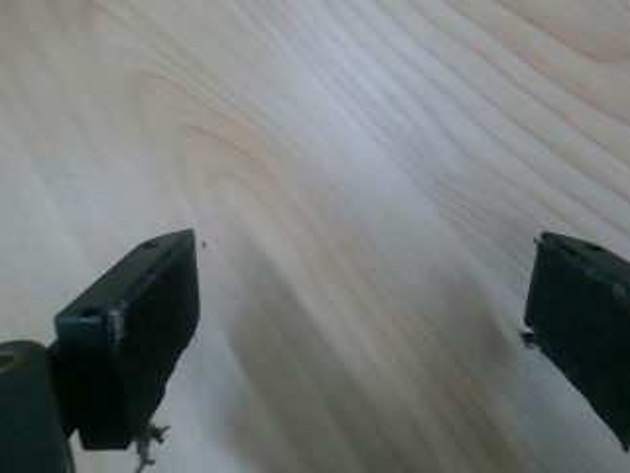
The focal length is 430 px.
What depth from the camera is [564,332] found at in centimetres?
8.2

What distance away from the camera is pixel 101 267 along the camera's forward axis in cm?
13.1

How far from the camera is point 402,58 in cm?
14.4

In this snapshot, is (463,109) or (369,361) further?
(463,109)

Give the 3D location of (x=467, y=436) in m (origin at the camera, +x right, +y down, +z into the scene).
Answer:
(0.038, 0.050, 0.106)

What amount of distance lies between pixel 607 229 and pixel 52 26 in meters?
0.20

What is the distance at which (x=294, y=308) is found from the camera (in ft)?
0.40

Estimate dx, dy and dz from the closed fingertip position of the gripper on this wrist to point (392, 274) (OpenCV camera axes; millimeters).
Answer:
(12, 4, 9)

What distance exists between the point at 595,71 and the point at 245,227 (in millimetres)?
122

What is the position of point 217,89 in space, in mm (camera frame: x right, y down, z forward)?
(-33, -50, 147)

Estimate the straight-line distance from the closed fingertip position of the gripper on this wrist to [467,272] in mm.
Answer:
33

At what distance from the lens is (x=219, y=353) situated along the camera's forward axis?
11.9 cm

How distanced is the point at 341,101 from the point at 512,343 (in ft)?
0.29

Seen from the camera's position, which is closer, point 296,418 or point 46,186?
point 296,418

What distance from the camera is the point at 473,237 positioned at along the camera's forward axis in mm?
122

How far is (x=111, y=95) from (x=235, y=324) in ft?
0.31

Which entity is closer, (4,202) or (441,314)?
(441,314)

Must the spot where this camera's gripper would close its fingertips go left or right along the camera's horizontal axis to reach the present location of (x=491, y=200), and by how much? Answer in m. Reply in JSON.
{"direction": "right", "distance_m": 0.042}

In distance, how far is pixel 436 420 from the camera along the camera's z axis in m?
0.11

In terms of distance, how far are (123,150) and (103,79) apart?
0.104 ft

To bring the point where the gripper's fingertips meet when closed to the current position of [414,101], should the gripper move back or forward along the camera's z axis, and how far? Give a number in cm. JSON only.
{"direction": "forward", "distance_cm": 2.6}

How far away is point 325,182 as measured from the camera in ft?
0.43

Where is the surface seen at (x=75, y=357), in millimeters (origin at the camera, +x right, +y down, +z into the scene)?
(-35, 18, 63)

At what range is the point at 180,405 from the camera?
0.380 ft

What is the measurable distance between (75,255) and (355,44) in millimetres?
115
